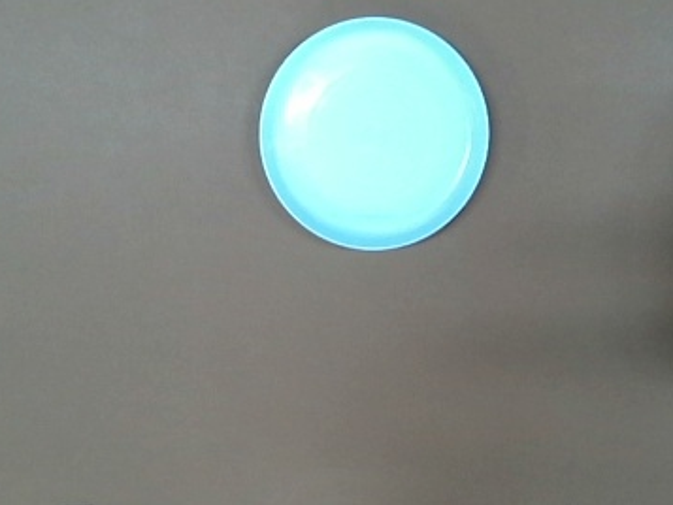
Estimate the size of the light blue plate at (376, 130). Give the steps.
Physical size ≈ 18.4 cm
Opposite edges: (374, 17), (374, 249)
Apparent size = 249 - 17 = 232 px
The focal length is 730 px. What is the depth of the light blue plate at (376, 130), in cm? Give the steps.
Distance from the camera = focal length * physical size / apparent size = 730 * 18.4 / 232 = 57.9 cm
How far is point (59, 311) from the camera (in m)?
0.645
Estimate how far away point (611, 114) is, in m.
0.591
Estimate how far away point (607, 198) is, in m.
0.604
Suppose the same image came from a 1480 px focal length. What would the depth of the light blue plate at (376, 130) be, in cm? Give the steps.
Distance from the camera = focal length * physical size / apparent size = 1480 * 18.4 / 232 = 117.4 cm
